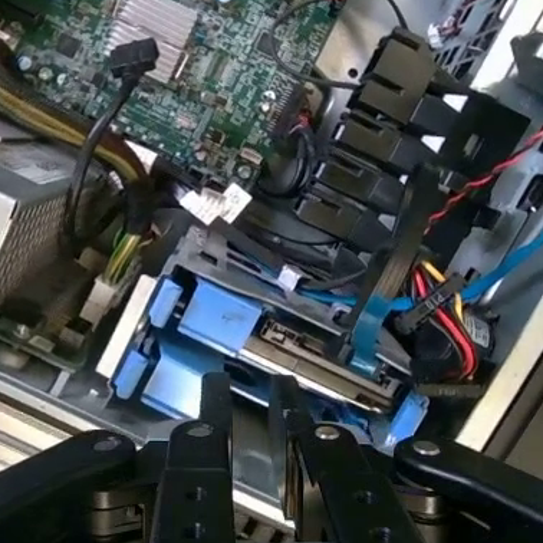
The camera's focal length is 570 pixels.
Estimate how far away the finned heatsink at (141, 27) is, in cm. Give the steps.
Real size ≈ 4.6 cm
Edges: (113, 12), (184, 50)
Apparent size = sqrt((184 - 113)^2 + (50 - 12)^2) = 81 px
Distance from the camera = focal length * real size / apparent size = 570 * 4.6 / 81 = 32.4 cm
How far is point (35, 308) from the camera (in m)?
0.25
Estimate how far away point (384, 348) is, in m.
0.24
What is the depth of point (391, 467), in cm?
10.4
